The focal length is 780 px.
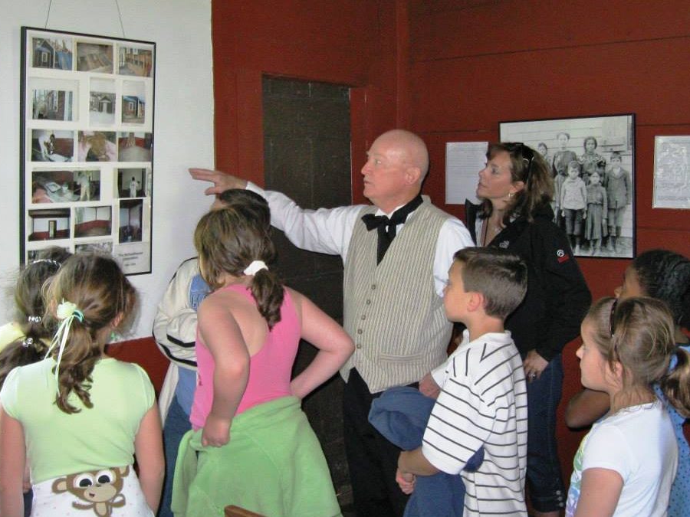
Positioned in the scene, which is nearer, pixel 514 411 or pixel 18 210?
pixel 514 411

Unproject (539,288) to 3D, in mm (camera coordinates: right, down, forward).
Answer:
(759, 117, 3052)

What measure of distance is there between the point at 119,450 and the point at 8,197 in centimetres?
103

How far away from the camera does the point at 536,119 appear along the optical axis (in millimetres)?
3647

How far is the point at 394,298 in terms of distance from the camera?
2742 mm

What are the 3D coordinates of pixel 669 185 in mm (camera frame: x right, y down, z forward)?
(1378, -309, 3318)

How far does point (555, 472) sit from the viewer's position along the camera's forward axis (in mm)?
3161

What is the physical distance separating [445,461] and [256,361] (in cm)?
56

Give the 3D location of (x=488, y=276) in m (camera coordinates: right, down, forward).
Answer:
(0.40, 0.05, 2.17)

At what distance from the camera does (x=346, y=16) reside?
373cm

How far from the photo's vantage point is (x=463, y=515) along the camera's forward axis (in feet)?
7.25

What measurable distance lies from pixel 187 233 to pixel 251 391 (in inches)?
45.6

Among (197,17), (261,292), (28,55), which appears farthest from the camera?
(197,17)

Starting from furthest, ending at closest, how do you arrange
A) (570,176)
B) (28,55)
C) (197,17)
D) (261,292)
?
(570,176)
(197,17)
(28,55)
(261,292)

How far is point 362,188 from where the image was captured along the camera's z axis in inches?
154

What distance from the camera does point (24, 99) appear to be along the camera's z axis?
2452 mm

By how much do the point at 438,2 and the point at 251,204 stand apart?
76.4 inches

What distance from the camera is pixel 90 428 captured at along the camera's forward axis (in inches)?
71.5

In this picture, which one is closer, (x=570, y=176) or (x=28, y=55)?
(x=28, y=55)

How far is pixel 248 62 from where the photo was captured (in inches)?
127

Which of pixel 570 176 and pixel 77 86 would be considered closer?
pixel 77 86

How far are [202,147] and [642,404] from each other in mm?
1929

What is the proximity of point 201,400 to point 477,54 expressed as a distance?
2424 mm
